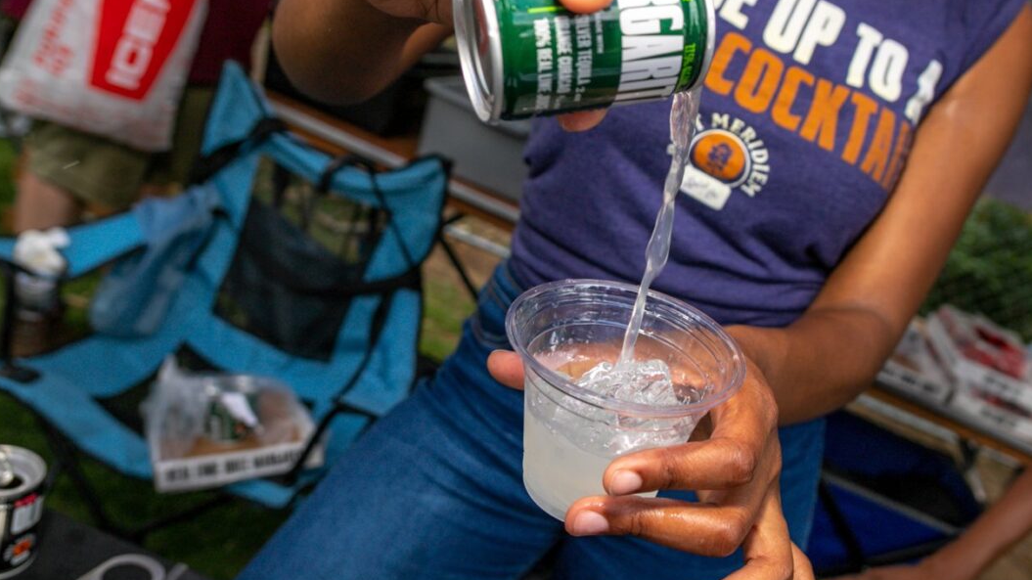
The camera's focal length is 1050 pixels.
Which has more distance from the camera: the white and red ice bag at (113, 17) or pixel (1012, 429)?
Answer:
pixel (1012, 429)
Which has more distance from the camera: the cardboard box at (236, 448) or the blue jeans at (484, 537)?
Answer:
the cardboard box
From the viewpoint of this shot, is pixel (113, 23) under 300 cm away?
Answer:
yes
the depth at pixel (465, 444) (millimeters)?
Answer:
Roughly 880 mm from the viewpoint.
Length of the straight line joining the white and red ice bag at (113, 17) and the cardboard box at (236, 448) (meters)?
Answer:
approx 0.658 m
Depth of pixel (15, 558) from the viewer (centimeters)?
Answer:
It's about 73.0 cm away.
